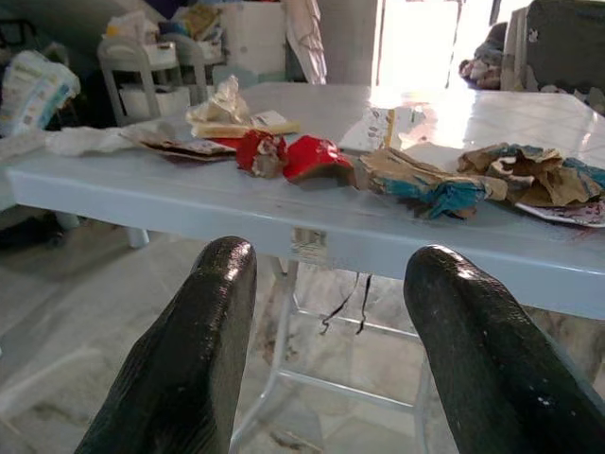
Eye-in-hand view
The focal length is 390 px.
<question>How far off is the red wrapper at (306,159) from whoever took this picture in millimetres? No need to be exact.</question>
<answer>378 mm</answer>
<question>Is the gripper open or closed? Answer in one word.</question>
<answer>Open</answer>
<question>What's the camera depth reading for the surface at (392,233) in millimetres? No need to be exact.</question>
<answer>304 mm</answer>
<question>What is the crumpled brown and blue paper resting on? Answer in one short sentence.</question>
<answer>The crumpled brown and blue paper is on the white table.</answer>
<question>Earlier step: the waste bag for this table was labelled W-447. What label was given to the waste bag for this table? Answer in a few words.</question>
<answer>Label W-447</answer>
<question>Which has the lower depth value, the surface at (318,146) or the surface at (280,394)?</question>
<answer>the surface at (318,146)</answer>
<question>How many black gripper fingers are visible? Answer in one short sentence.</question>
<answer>There are two black gripper fingers.</answer>
